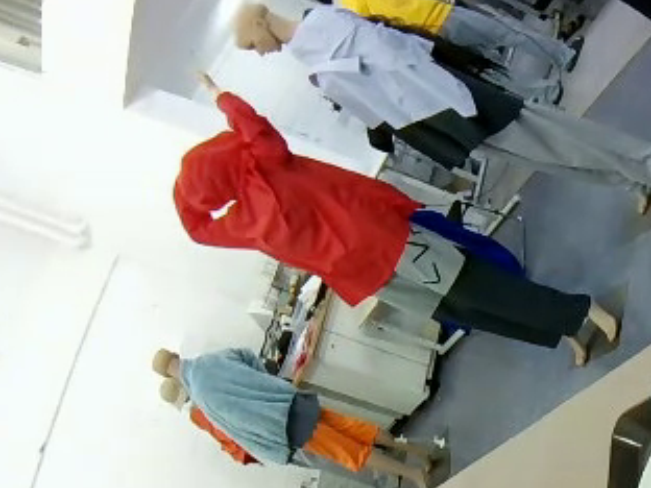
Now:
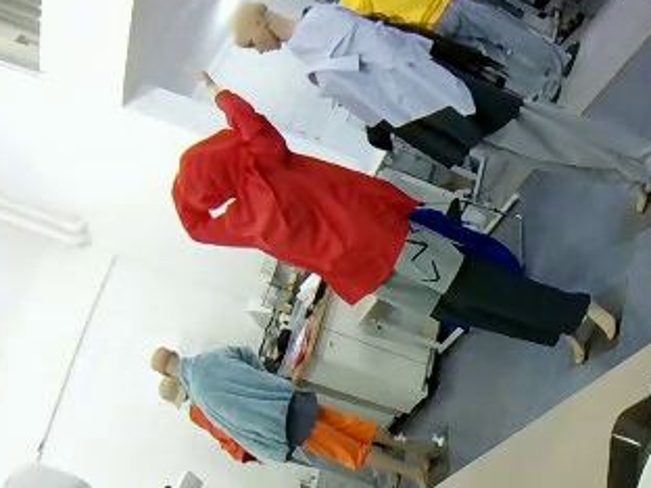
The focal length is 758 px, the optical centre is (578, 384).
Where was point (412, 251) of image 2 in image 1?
[412, 253]
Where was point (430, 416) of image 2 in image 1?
[431, 417]
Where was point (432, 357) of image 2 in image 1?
[433, 359]
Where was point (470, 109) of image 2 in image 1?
[471, 111]
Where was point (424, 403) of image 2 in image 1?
[425, 405]
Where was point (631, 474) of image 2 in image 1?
[631, 475]
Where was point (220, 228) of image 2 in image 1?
[221, 229]
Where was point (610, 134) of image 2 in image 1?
[610, 136]
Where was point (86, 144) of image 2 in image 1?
[87, 146]
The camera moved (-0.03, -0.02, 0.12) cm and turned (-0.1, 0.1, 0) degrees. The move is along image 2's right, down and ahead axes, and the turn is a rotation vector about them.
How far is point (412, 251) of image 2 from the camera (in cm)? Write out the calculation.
In image 1: (412, 253)
Lens distortion: small
Without the rotation = (412, 253) rotated by (0.1, -0.1, 0) degrees = (411, 252)
Disparity in x = 411 − 412 = -1 px, too small to triangulate
Depth by eye ≈ 254.7 cm
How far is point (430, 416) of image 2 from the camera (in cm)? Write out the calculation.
In image 1: (431, 417)
Lens distortion: small
Without the rotation = (431, 417) rotated by (0.1, -0.1, 0) degrees = (430, 416)
Disparity in x = 430 − 430 = 0 px, too small to triangulate
Depth by eye ≈ 452.6 cm
